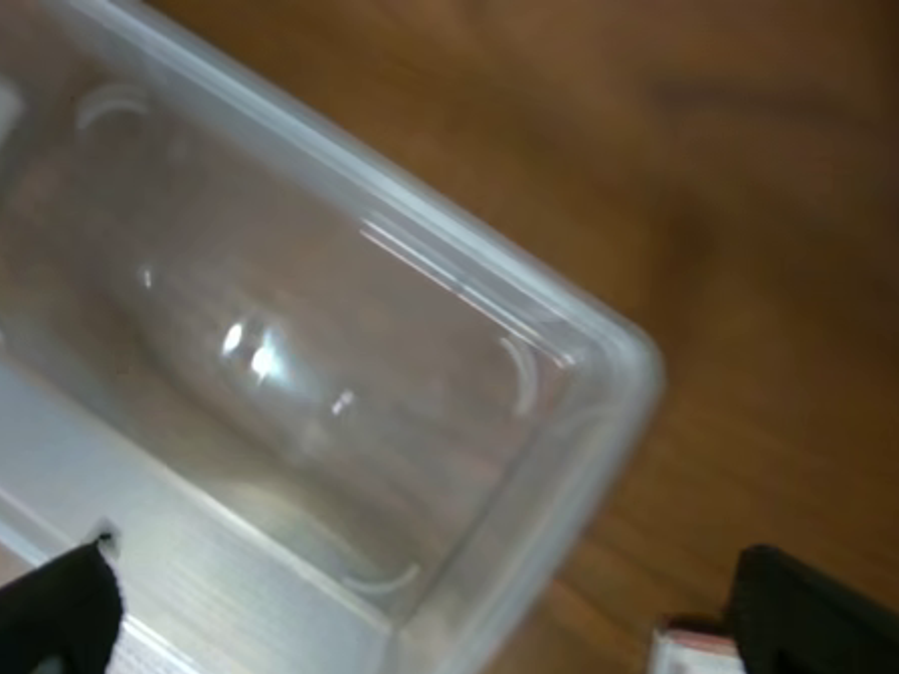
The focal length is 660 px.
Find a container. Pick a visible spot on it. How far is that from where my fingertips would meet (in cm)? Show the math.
Where the fingertips would meet: at (417, 599), depth ≈ 9.5 cm
Container: at (153, 322), depth ≈ 33.9 cm
Forward = object depth - fingertip depth = 33.9 - 9.5 = 24.4 cm
Right of the fingertips ≈ -13.7 cm
Down from the fingertips ≈ -5.4 cm
Straight-line distance = √(forward² + right² + down²) = √(24.4² + (-13.7)² + (-5.4)²) = 28.5 cm
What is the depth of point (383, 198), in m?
0.330
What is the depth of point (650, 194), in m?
0.321
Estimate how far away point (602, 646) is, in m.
0.322
